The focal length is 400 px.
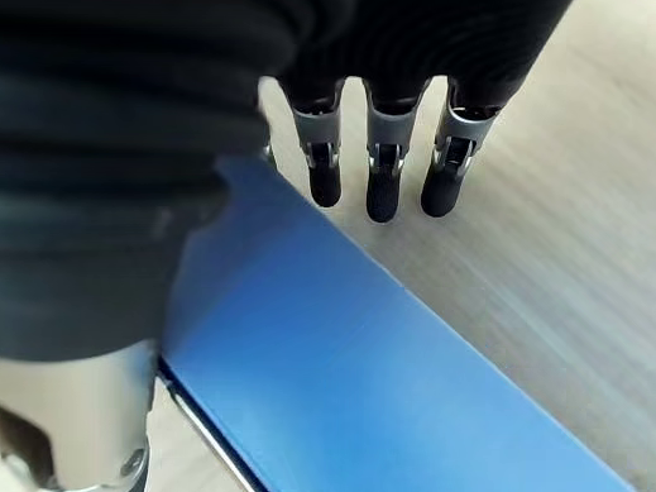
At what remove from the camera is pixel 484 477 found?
88 millimetres

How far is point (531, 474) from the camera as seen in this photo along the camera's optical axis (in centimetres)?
9.2

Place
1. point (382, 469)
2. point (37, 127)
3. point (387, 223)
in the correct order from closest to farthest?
point (37, 127) → point (382, 469) → point (387, 223)

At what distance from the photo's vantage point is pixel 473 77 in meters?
0.10

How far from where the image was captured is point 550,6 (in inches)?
3.10

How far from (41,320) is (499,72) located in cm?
10.6

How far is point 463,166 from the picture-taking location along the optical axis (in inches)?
6.63

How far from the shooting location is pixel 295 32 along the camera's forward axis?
0.209 feet

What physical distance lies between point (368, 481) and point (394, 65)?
9.0 centimetres

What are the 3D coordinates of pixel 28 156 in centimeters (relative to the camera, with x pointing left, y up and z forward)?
(3.2, 1.0, 4.2)

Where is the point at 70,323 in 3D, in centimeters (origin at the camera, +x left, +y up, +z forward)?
(4.1, -1.2, 6.1)

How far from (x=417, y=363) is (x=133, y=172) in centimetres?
7.8

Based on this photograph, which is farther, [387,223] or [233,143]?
[387,223]

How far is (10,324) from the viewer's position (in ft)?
0.19

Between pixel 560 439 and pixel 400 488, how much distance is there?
0.05 metres

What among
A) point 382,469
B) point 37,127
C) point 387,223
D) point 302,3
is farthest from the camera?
point 387,223

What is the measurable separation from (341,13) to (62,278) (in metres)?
0.06

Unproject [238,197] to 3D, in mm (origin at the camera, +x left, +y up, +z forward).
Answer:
(26, 14, 117)

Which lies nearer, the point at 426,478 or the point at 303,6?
the point at 303,6

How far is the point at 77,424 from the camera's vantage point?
0.07m

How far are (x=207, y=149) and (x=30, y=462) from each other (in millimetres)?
73

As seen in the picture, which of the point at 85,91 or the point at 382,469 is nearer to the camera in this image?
the point at 85,91

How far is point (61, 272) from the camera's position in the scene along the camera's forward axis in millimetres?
52
